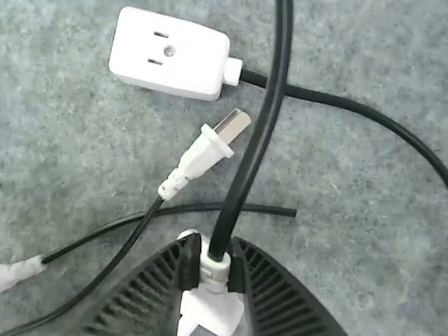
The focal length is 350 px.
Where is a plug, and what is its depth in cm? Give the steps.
Location: (162, 53)
Endpoints: (113, 41), (240, 72)
Span in the image = √((240 − 113)² + (72 − 41)²) = 131 px
Actual span ≈ 5.6 cm
Distance from the camera = focal length × actual span / span in the image = 350 × 5.6 / 131 = 15.0 cm
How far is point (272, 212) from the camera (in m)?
0.169
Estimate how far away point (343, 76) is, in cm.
16.9
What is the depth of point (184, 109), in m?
0.175
